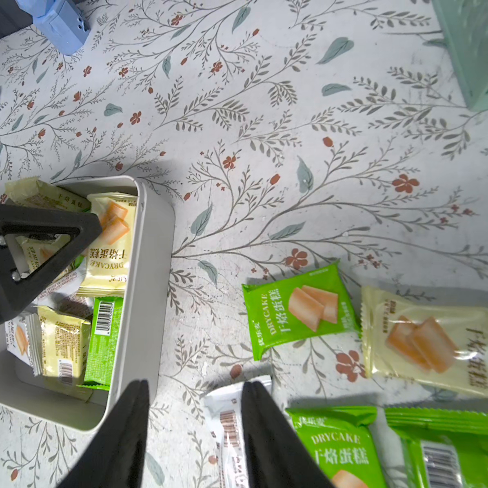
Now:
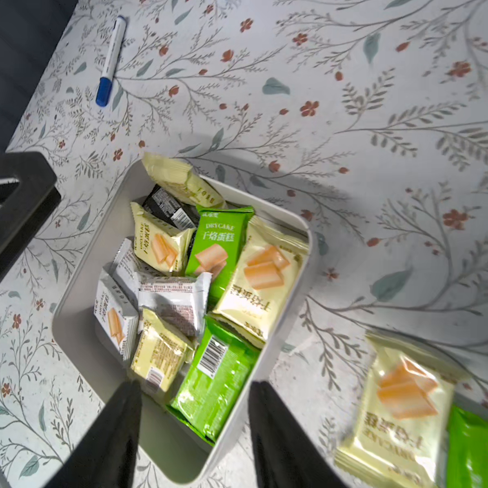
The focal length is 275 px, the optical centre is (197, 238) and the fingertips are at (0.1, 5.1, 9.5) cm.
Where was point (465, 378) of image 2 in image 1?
[252, 265]
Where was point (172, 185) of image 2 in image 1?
[33, 199]
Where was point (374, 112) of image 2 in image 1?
[174, 108]
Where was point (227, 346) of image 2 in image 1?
[113, 303]
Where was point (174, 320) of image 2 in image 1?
[72, 310]
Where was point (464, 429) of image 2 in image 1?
[247, 296]
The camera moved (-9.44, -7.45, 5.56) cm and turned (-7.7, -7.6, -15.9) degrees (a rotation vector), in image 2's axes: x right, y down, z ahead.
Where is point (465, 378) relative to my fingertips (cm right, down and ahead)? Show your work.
Match in image 1: (252, 265)
Lens distortion: small
Without the rotation = (252, 265) rotated by (7.7, 7.6, 15.9) degrees = (285, 248)
Disparity in x = 285 - 465 = -180 px
Pixels from centre = 285 - 197 = 88 px
Depth = (focal length * move right - pixels from centre * move ahead) / disparity = (275 * (-9.44) - 88 * 5.56) / (-180) = (-2596 - 489.28) / (-180) = -3085.28 / (-180) = 17.1 cm
Right of the camera ~ 16.8 cm
Down from the camera ~ 8.2 cm
Offset = (right, down, depth) - fingertips = (16.8, 8.2, 17.1) - (0.1, 5.1, 9.5) = (16.7, 3.1, 7.6) cm
Would closing now pinch that exact spot? no
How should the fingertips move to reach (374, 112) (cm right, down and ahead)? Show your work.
Match in image 1: (174, 108)
Lens distortion: small
Without the rotation = (174, 108) rotated by (7.7, 7.6, 15.9) degrees = (255, 62)
Disparity in x = 255 - 374 = -119 px
Pixels from centre = 255 - 197 = 58 px
Depth = (focal length * move right - pixels from centre * move ahead) / disparity = (275 * (-9.44) - 58 * 5.56) / (-119) = (-2596 - 322.48) / (-119) = -2918.48 / (-119) = 24.5 cm
Right of the camera ~ 15.9 cm
Down from the camera ~ -10.5 cm
Offset = (right, down, depth) - fingertips = (15.9, -10.5, 24.5) - (0.1, 5.1, 9.5) = (15.8, -15.6, 15.0) cm
Would closing now pinch that exact spot? no
